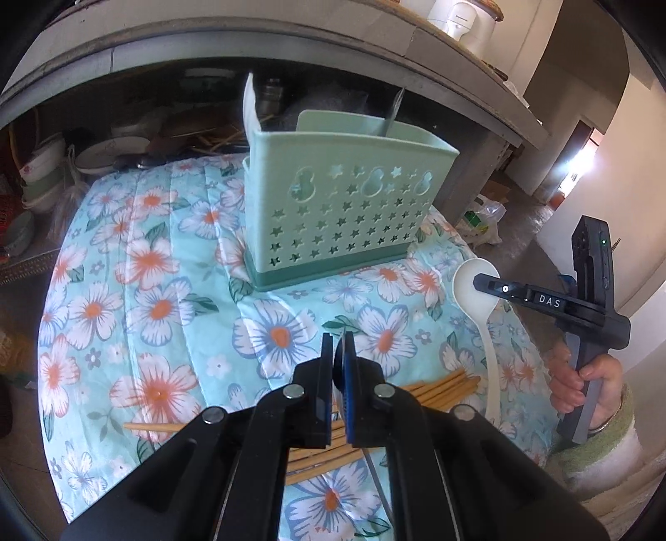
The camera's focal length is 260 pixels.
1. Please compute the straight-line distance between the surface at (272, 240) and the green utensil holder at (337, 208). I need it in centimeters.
Estimated: 5.5 centimeters.
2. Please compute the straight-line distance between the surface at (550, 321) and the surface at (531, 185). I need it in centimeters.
Estimated: 349.2 centimeters.
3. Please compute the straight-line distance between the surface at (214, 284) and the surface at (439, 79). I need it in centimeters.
Estimated: 41.3 centimeters.
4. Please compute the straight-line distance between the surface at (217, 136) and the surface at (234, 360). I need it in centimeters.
Estimated: 47.2 centimeters.
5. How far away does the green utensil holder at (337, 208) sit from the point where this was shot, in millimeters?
192 millimeters or so.
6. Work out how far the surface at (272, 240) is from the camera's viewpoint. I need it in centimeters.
18.8 centimeters, roughly.
